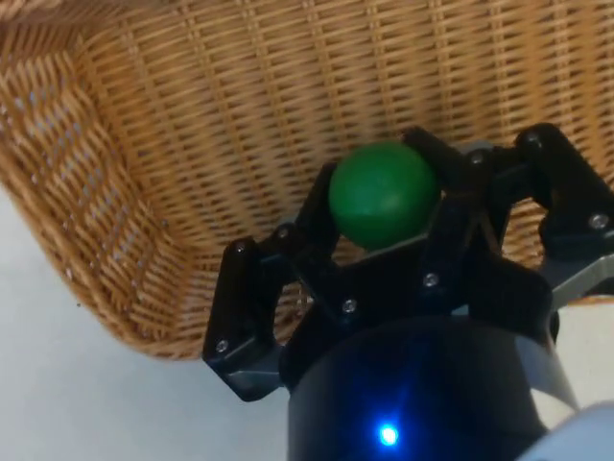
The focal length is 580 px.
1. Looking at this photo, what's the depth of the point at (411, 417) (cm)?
The depth is 10.6cm.
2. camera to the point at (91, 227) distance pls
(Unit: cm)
Roughly 28.1cm from the viewpoint.
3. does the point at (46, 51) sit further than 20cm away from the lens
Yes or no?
Yes
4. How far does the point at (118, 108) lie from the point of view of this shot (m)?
0.279m, roughly.
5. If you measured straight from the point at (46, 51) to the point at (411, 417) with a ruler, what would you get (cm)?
approx 22.8cm
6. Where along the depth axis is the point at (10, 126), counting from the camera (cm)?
Close to 24.3cm.
